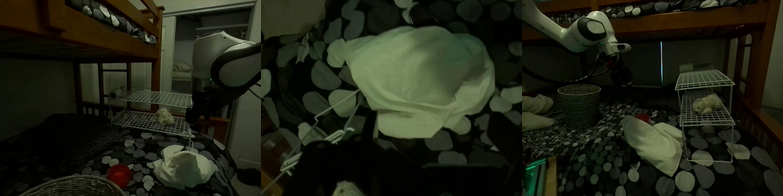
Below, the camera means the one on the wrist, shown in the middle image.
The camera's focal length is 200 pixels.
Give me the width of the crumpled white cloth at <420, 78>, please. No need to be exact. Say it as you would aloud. Two hundred eighty-six millimetres
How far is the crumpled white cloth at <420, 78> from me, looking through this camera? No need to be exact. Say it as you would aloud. Four hundred six millimetres
